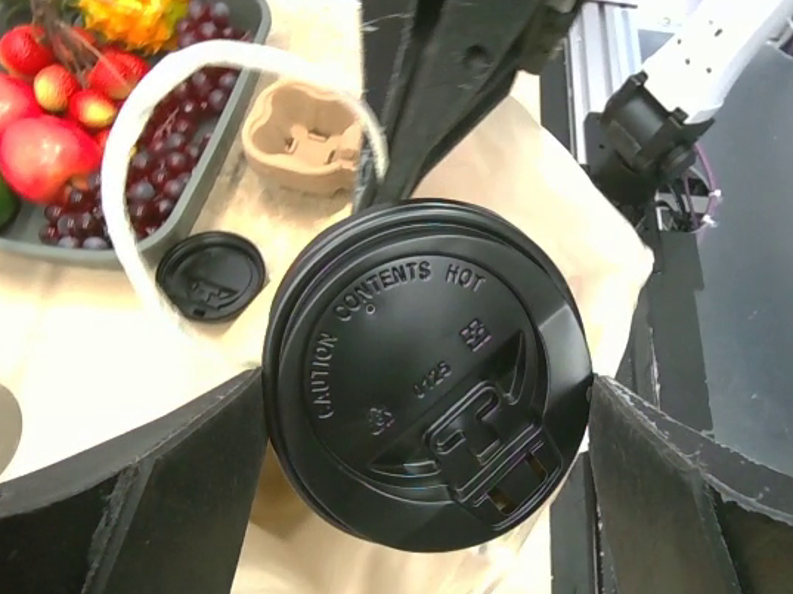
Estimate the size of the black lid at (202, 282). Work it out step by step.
Real size ≈ 8.4 cm
Endpoints: (176, 305), (249, 242)
Size in pixels = sqrt((249 - 176)^2 + (305 - 242)^2) = 96 px
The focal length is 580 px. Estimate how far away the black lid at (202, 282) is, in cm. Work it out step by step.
Distance from the camera = focal length * real size / size in pixels = 580 * 8.4 / 96 = 50.8 cm
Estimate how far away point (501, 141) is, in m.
0.256
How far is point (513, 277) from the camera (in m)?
0.144
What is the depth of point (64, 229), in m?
0.493
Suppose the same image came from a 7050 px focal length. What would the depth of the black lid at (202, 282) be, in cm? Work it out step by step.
Distance from the camera = focal length * real size / size in pixels = 7050 * 8.4 / 96 = 616.9 cm
